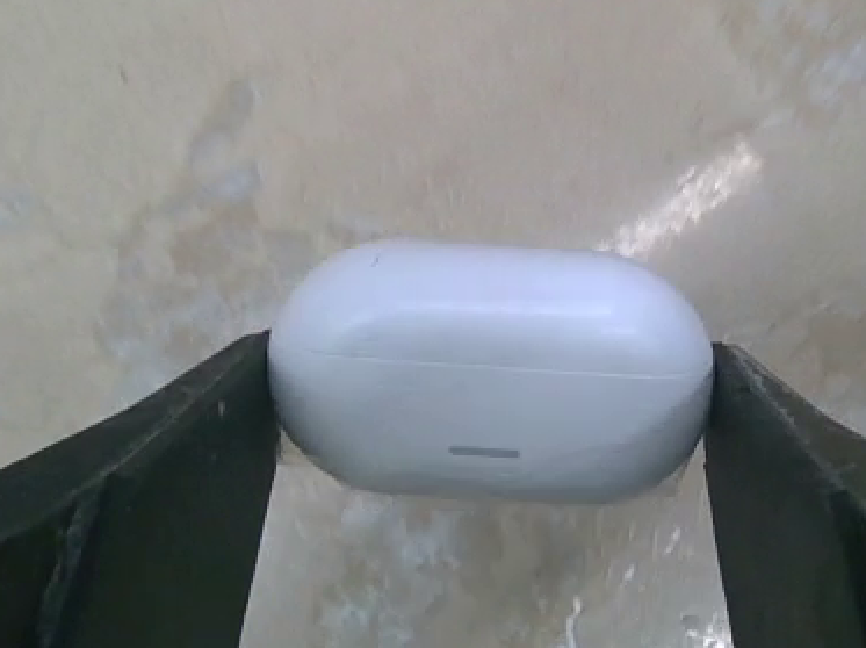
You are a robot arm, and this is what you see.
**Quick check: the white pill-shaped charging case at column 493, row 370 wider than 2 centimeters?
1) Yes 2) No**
1

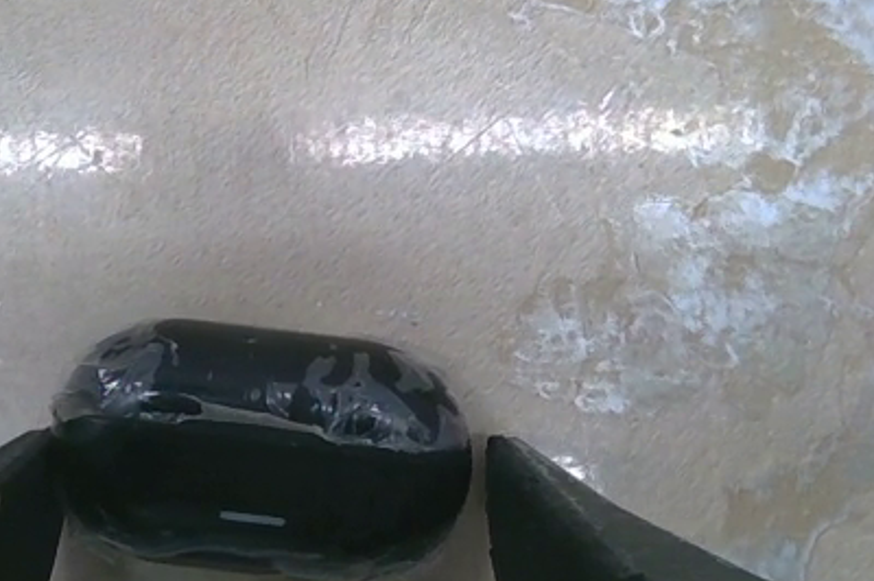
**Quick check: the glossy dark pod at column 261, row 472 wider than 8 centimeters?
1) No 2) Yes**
1

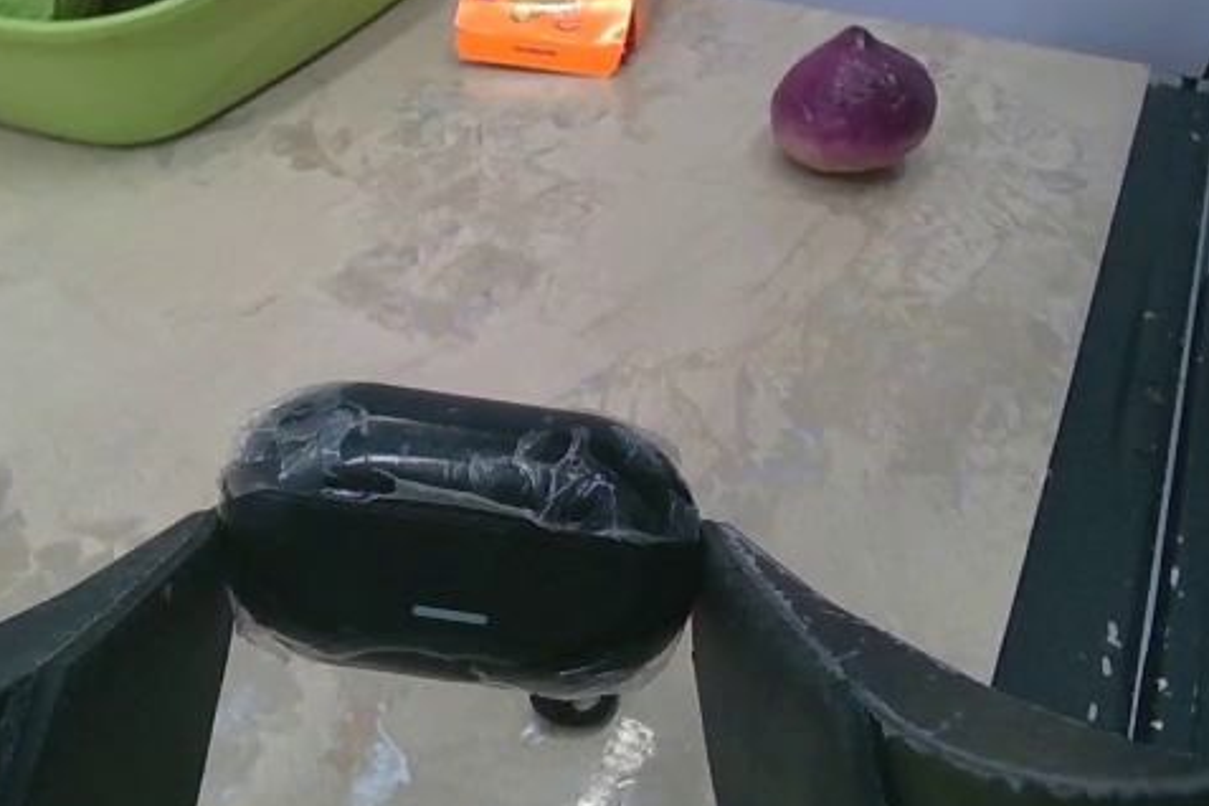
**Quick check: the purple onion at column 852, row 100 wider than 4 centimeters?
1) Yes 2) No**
1

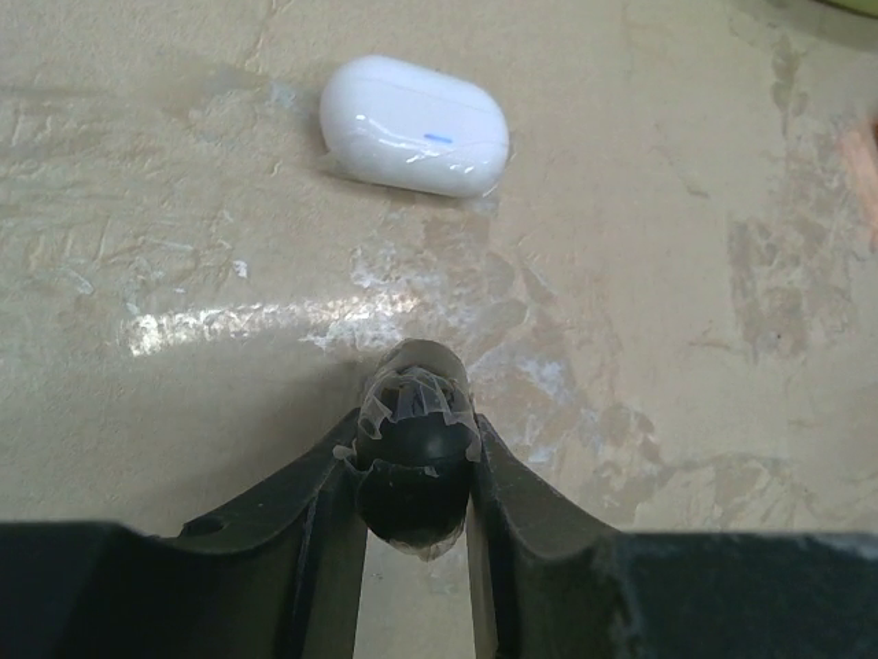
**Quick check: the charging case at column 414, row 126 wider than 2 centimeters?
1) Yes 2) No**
1

